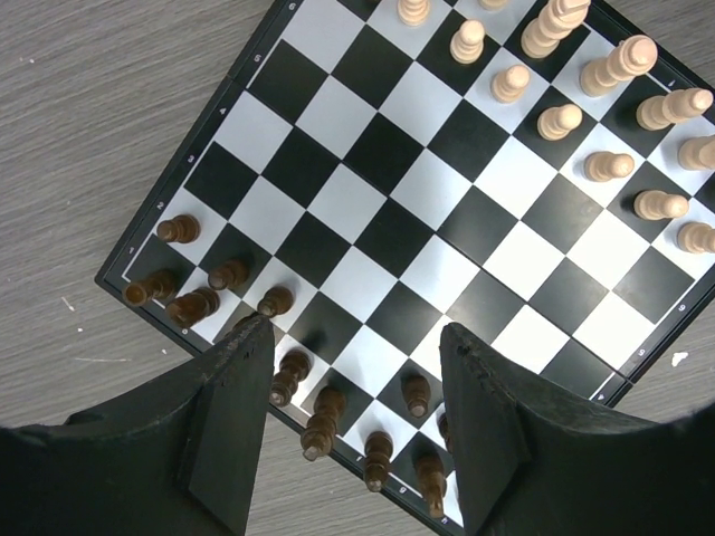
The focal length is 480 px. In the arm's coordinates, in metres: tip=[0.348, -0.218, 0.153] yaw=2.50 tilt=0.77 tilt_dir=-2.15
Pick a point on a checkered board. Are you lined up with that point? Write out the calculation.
Checkered board: at (381, 184)
Where the gripper would land, going straight down: (371, 282)
Offset right in the picture ≈ 0.006 m
Offset up in the picture ≈ 0.053 m
Picture right, in the arm's axes = (cos(yaw), sin(yaw)) = (cos(2.50), sin(2.50)) = (-0.801, 0.598)
Picture up, in the arm's axes = (-sin(yaw), cos(yaw)) = (-0.598, -0.801)
Move = offset right · picture right + offset up · picture up = 0.006 · (-0.801, 0.598) + 0.053 · (-0.598, -0.801) = (-0.036, -0.039) m
Goal = tip + move = (0.348, -0.218) + (-0.036, -0.039) = (0.312, -0.257) m
Length of the move = √((-0.036)² + (-0.039)²) = 0.053 m
Lined up (within 0.02 m)? 0.053 ≥ 0.02, so no
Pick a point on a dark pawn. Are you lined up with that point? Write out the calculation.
Dark pawn: at (295, 362)
Where the gripper would land, going straight down: (371, 282)
Offset right in the picture ≈ -0.041 m
Offset up in the picture ≈ -0.044 m
Picture right, in the arm's axes = (cos(yaw), sin(yaw)) = (cos(2.50), sin(2.50)) = (-0.801, 0.598)
Picture up, in the arm's axes = (-sin(yaw), cos(yaw)) = (-0.598, -0.801)
Move = offset right · picture right + offset up · picture up = -0.041 · (-0.801, 0.598) + (-0.044) · (-0.598, -0.801) = (0.059, 0.011) m
Goal = tip + move = (0.348, -0.218) + (0.059, 0.011) = (0.407, -0.207) m
Length of the move = √(0.059² + 0.011²) = 0.060 m
Lined up (within 0.02 m)? 0.060 ≥ 0.02, so no
